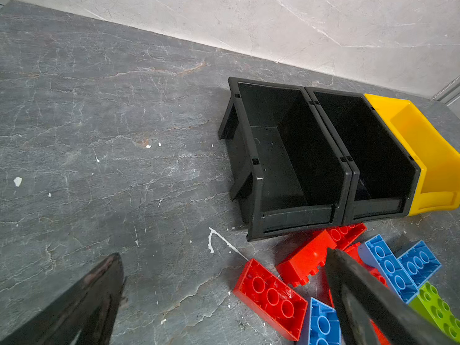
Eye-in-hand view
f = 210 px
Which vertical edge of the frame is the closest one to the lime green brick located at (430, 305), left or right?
right

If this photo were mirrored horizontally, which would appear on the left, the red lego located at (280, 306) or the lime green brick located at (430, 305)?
the lime green brick

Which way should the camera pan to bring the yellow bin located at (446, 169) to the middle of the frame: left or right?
right

